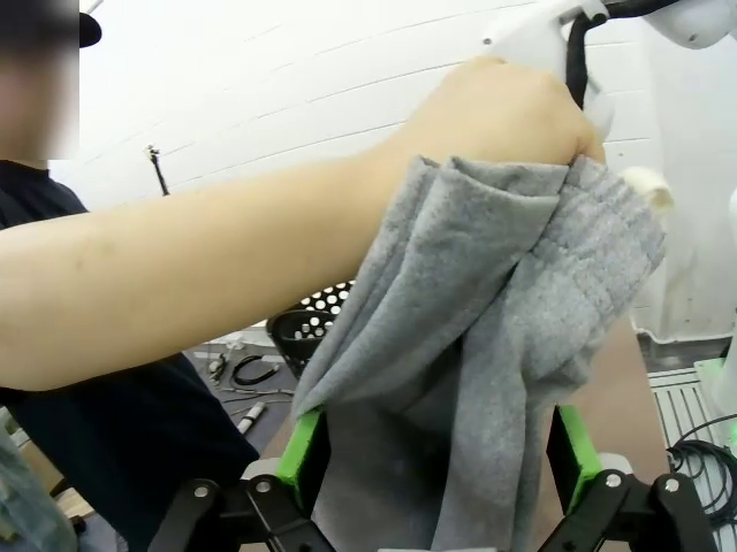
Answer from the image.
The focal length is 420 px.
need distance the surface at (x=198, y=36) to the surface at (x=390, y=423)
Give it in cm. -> 227
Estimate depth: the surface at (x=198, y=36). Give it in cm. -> 177
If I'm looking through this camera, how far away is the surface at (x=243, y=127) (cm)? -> 192
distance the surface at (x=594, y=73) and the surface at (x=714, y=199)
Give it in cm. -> 75
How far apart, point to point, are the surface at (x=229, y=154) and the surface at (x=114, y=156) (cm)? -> 101
